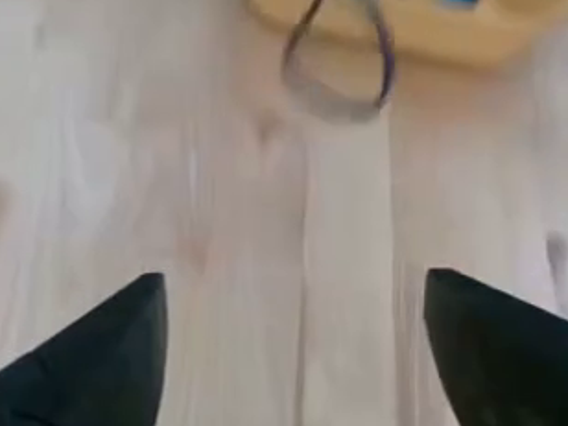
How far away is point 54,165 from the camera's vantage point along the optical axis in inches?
10.91

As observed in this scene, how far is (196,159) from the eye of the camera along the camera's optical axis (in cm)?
30.2

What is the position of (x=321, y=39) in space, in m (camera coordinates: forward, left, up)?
(0.365, -0.022, 0.107)

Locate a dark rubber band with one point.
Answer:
[343, 109]

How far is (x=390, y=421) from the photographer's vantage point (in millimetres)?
274

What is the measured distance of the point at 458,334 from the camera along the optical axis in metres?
0.096

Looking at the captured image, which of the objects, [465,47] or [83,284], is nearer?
[83,284]

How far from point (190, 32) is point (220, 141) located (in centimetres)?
7.4

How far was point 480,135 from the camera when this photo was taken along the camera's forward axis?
369 millimetres

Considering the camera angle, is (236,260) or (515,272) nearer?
(236,260)

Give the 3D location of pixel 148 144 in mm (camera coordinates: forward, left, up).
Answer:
(297, 69, 35)

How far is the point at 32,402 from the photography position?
0.198 ft

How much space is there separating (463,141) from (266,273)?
0.155m

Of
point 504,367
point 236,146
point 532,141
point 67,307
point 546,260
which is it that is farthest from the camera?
point 532,141

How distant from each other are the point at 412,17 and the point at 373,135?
70 millimetres

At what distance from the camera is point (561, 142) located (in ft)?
1.270

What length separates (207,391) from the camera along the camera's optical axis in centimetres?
25.5

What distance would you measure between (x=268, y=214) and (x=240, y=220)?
15mm
